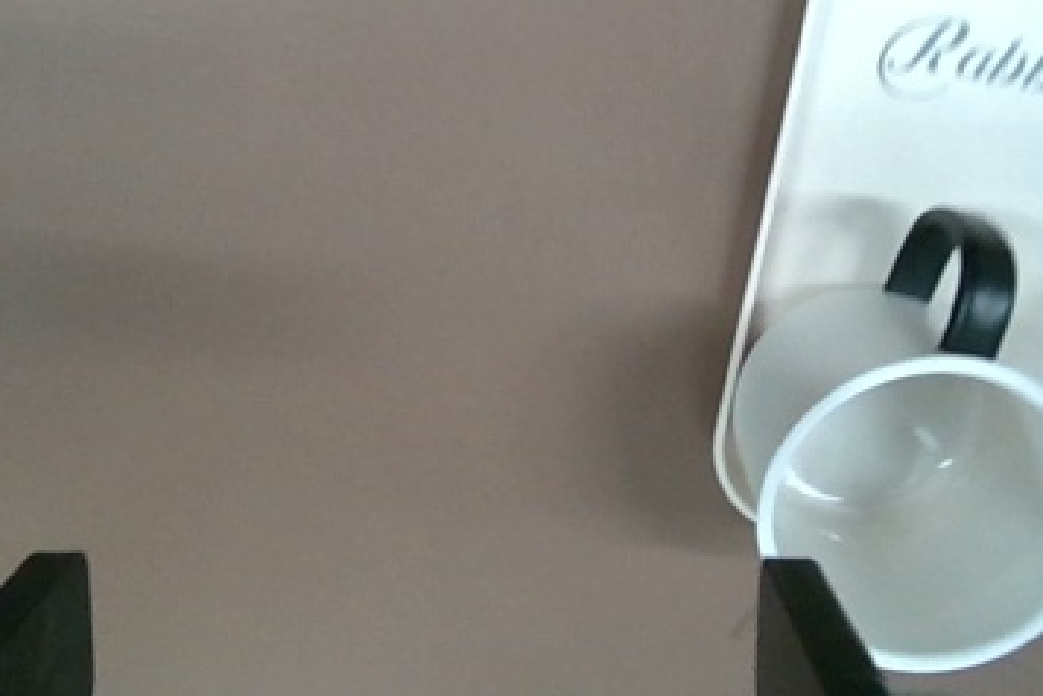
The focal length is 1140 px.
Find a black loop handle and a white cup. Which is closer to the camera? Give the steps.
Black loop handle: at (988, 273), depth ≈ 31.3 cm
White cup: at (915, 469), depth ≈ 40.1 cm
Depths: 31.3 < 40.1
Answer: black loop handle
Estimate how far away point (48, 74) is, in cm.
39.4
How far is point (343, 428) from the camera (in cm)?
41.5
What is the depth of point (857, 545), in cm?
39.5
